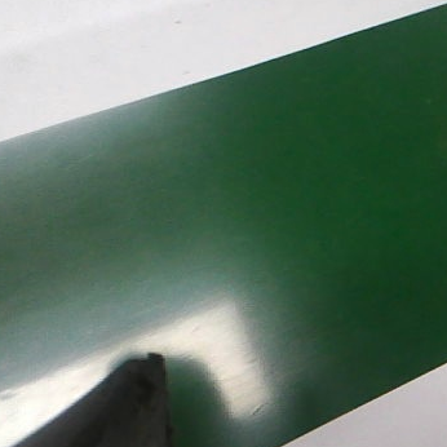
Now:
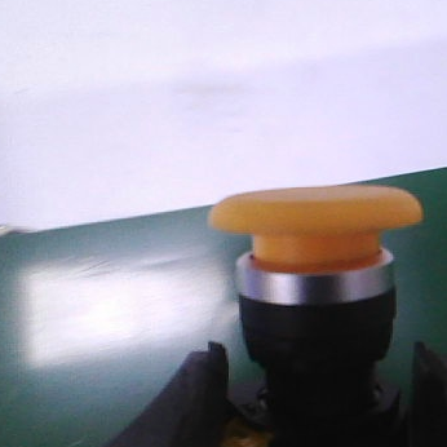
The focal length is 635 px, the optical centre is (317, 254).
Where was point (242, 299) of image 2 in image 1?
moved
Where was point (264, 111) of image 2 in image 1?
out of view
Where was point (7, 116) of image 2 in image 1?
out of view
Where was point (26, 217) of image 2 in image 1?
out of view
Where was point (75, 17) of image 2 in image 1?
out of view
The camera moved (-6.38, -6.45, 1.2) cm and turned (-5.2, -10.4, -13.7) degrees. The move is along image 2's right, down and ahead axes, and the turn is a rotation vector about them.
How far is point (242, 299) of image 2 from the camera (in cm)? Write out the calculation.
In image 1: it moved, so can't triangulate
Depth by eye ≈ 10.8 cm
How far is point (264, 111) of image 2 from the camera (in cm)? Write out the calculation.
In image 1: out of view, so can't triangulate
Depth by eye ≈ 30.9 cm
